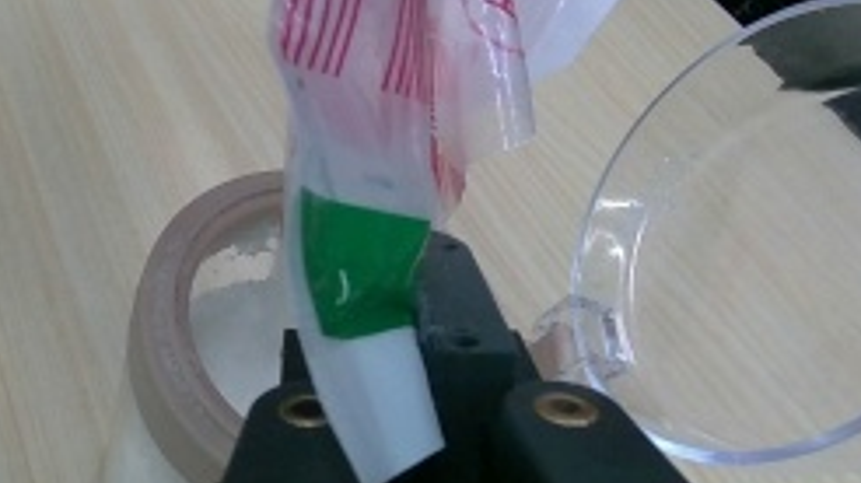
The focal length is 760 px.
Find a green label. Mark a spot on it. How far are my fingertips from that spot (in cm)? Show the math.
Where the fingertips would meet: at (383, 299), depth ≈ 11.2 cm
Green label: at (365, 243), depth ≈ 8.2 cm
Ahead = object depth − fingertip depth = 8.2 − 11.2 = -3.0 cm
Right of the fingertips ≈ -0.4 cm
Down from the fingertips ≈ -0.8 cm
Total distance = √(ahead² + right² + down²) = √((-3.0)² + (-0.4)² + (-0.8)²) = 3.1 cm
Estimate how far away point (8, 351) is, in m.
0.23
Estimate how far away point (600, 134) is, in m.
0.39
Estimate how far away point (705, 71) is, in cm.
14.2
